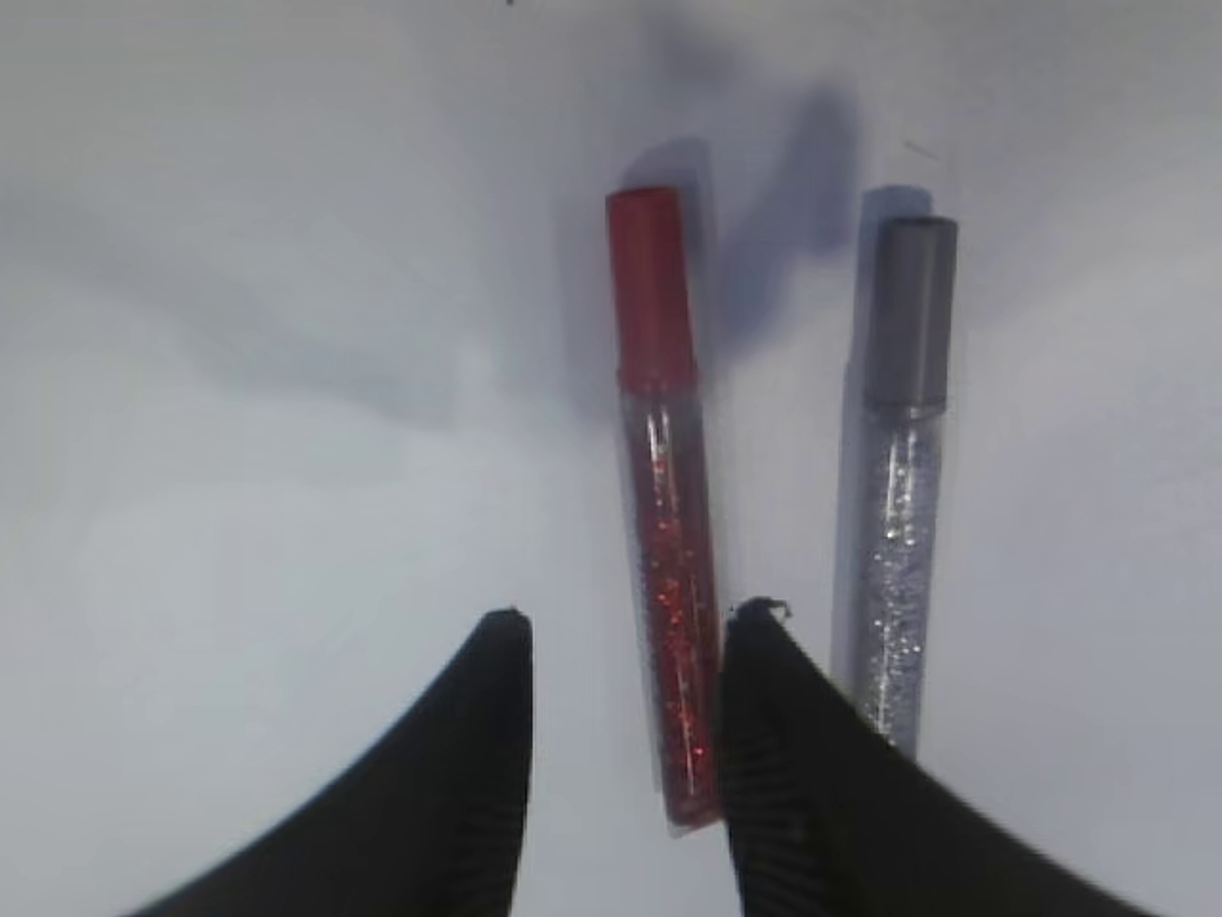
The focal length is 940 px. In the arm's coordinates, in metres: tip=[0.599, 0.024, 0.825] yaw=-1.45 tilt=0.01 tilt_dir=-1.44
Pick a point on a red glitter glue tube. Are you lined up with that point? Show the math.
Red glitter glue tube: pixel (659, 390)
Spot straight below the gripper: (622, 495)
Error right in the picture ≈ 0.006 m
Error up in the picture ≈ 0.021 m
Picture right, in the arm's axes = (cos(yaw), sin(yaw)) = (cos(-1.45), sin(-1.45)) = (0.121, -0.993)
Picture up, in the arm's axes = (-sin(yaw), cos(yaw)) = (0.993, 0.121)
Move = error right × picture right + error up × picture up = 0.006 × (0.121, -0.993) + 0.021 × (0.993, 0.121) = (0.022, -0.003) m
Target = tip + move = (0.599, 0.024) + (0.022, -0.003) = (0.621, 0.021) m
Distance to move = √(0.022² + (-0.003)²) = 0.022 m
Lined up (within 0.02 m)? 0.022 ≥ 0.02, so no
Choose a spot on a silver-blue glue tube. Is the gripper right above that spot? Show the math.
Silver-blue glue tube: pixel (913, 266)
Spot straight below the gripper: (622, 495)
Error right in the picture ≈ 0.047 m
Error up in the picture ≈ 0.043 m
Picture right, in the arm's axes = (cos(yaw), sin(yaw)) = (cos(-1.45), sin(-1.45)) = (0.121, -0.993)
Picture up, in the arm's axes = (-sin(yaw), cos(yaw)) = (0.993, 0.121)
Move = error right × picture right + error up × picture up = 0.047 × (0.121, -0.993) + 0.043 × (0.993, 0.121) = (0.048, -0.041) m
Target = tip + move = (0.599, 0.024) + (0.048, -0.041) = (0.647, -0.017) m
Distance to move = √(0.048² + (-0.041)²) = 0.063 m
Lined up (within 0.02 m)? 0.063 ≥ 0.02, so no
